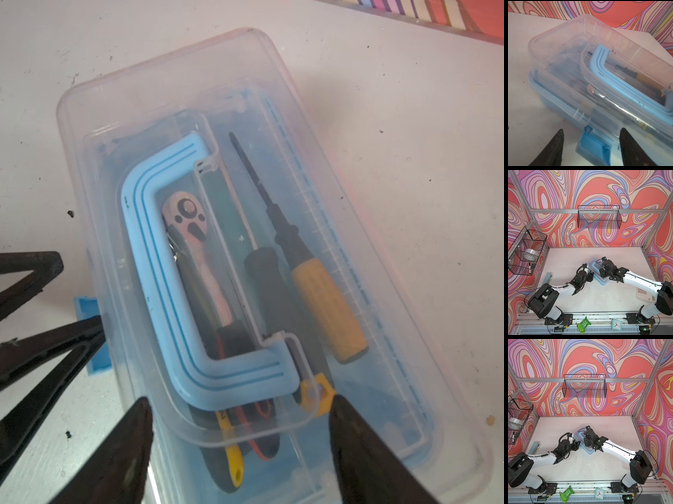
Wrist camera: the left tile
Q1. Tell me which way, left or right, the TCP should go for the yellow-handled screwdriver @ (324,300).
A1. right

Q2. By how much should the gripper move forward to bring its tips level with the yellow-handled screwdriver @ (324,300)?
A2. around 67 mm

